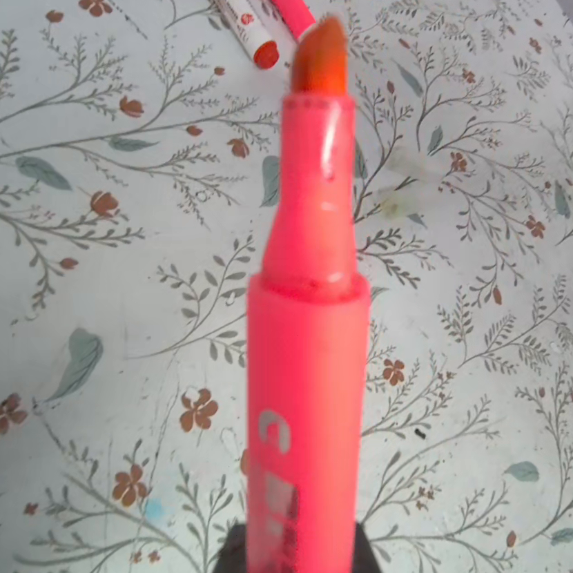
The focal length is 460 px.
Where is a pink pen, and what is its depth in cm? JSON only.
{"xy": [310, 318], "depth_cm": 5.1}
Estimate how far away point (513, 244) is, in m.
0.33
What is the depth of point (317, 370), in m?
0.05
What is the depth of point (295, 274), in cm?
5.2
